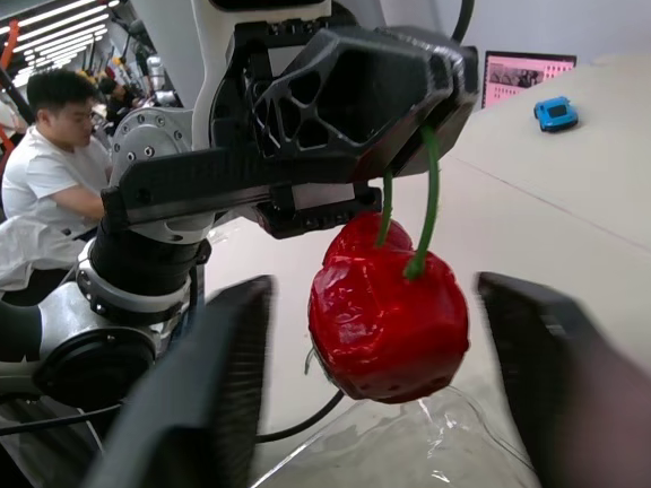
<question>Which is nearer to us in this shot, the spot at pixel column 140, row 183 or the spot at pixel column 578, row 119?</question>
<answer>The spot at pixel column 140, row 183</answer>
<question>camera to the spot at pixel column 494, row 170 distance pls
Roughly is fine.</question>
<answer>54 centimeters</answer>
<question>Taking depth into account, what's the distance between the spot at pixel column 140, row 183 and the spot at pixel column 494, row 170? Roughly is fine.</question>
<answer>50 centimeters</answer>
<question>I want to know how far the spot at pixel column 243, row 42 is from the camera. Roughly is fine.</question>
<answer>13 centimeters</answer>
